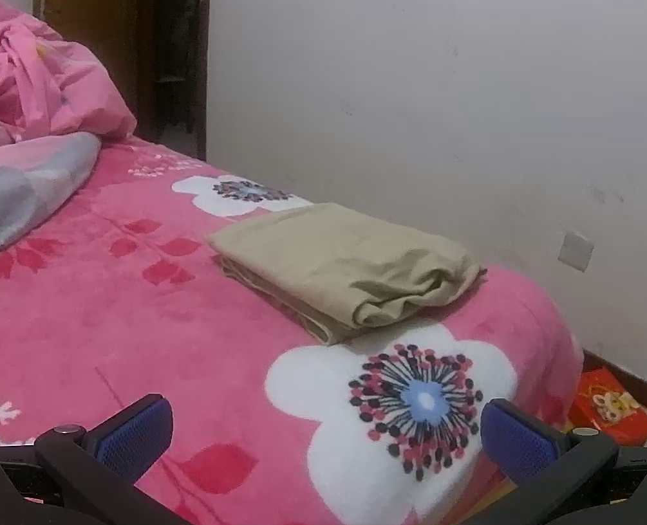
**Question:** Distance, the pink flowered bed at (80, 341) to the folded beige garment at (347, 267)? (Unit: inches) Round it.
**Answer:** 11 in

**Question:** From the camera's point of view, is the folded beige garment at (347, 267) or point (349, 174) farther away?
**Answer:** point (349, 174)

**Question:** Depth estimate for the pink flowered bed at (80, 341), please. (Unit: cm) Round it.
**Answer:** 42 cm

